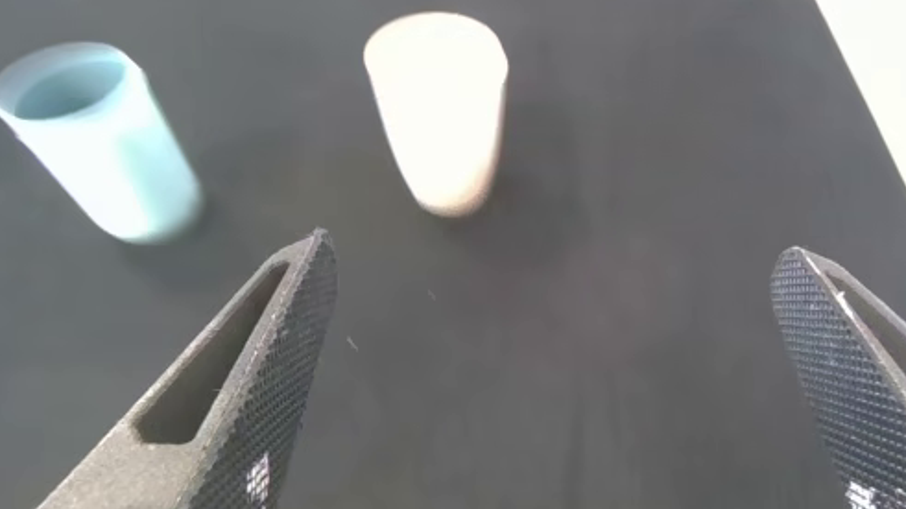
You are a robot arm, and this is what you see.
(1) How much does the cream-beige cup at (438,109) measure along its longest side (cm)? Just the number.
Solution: 12.6
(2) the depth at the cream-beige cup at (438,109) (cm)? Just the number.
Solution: 33.9
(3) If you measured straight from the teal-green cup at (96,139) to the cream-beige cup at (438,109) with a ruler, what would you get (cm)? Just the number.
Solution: 19.0
